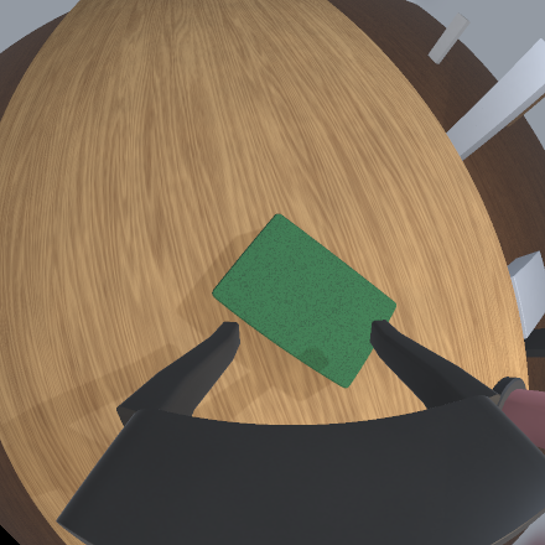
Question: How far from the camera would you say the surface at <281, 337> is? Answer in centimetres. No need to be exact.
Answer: About 16 centimetres from the camera.

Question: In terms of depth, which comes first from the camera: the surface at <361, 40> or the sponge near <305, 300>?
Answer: I'd say the sponge near <305, 300>.

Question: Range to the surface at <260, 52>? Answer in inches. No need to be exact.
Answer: Around 9 inches.

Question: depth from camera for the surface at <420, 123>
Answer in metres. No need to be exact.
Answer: I'd estimate 0.25 metres.

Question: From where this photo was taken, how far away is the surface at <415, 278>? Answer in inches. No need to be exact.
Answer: It's about 8 inches away.

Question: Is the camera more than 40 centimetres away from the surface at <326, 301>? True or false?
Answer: False

